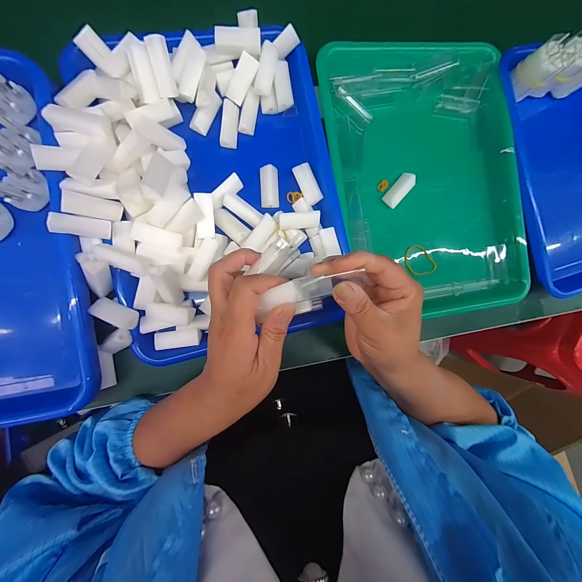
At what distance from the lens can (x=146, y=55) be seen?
25.0cm

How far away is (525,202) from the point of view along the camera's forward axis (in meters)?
0.362

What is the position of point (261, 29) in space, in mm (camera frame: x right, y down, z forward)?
(-32, -275, 282)

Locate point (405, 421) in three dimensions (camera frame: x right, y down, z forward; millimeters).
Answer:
(104, 119, 244)

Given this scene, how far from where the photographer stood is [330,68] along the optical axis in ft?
1.010

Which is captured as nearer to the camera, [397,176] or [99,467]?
[99,467]

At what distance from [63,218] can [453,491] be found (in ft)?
1.252

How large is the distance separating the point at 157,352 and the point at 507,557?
0.315 m

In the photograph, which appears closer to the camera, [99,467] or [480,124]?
[99,467]

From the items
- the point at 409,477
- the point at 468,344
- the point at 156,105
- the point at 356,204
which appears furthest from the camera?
the point at 468,344

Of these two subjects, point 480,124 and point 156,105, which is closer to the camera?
point 156,105

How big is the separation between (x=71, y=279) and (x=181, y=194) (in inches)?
5.07

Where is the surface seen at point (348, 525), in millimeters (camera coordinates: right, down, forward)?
(40, 163, 185)

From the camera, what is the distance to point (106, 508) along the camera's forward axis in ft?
0.735

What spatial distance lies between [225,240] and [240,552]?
25.8 centimetres

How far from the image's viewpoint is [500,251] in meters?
0.364

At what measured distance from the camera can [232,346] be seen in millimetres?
191

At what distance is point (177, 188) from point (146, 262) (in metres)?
0.079

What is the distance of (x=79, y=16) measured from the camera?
1.152 m

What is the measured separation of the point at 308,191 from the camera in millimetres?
311

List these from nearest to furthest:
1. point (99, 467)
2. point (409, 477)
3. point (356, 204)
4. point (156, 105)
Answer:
point (409, 477)
point (99, 467)
point (156, 105)
point (356, 204)

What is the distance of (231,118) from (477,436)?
1.384 feet

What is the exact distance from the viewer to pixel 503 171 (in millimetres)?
352
